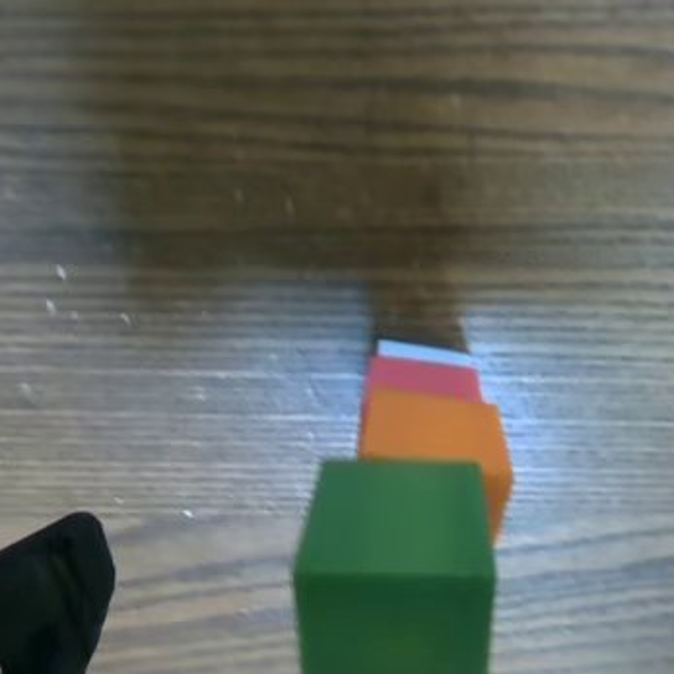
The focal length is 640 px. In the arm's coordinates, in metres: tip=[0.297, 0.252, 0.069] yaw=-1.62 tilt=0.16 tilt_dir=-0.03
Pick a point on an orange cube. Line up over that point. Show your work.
Orange cube: at (449, 445)
Where the gripper would land: (418, 551)
Error right in the image: about 0.004 m
Error up in the image: about 0.011 m
Image right, in the arm's axes = (cos(yaw), sin(yaw)) = (cos(-1.62), sin(-1.62)) = (-0.049, -0.999)
Image up, in the arm's axes = (-sin(yaw), cos(yaw)) = (0.999, -0.049)
Move = error right * image right + error up * image up = 0.004 * (-0.049, -0.999) + 0.011 * (0.999, -0.049) = (0.011, -0.005) m
Goal = tip + move = (0.297, 0.252) + (0.011, -0.005) = (0.308, 0.247) m
Length of the move = sqrt(0.011^2 + (-0.005)^2) = 0.012 m
Lined up before the move (within 0.02 m)? 0.012 < 0.02, so yes
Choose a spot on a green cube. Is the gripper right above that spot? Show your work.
Green cube: at (395, 572)
Where the gripper would land: (418, 551)
Error right in the image: about -0.004 m
Error up in the image: about 0.012 m, ignoring height (the point only appears below the landing spot because of the viewpoint)
Image right, in the arm's axes = (cos(yaw), sin(yaw)) = (cos(-1.62), sin(-1.62)) = (-0.049, -0.999)
Image up, in the arm's axes = (-sin(yaw), cos(yaw)) = (0.999, -0.049)
Move = error right * image right + error up * image up = -0.004 * (-0.049, -0.999) + 0.012 * (0.999, -0.049) = (0.012, 0.003) m
Goal = tip + move = (0.297, 0.252) + (0.012, 0.003) = (0.309, 0.255) m
Length of the move = sqrt(0.012^2 + 0.003^2) = 0.012 m
Lined up (within 0.02 m)? 0.012 < 0.02, so yes
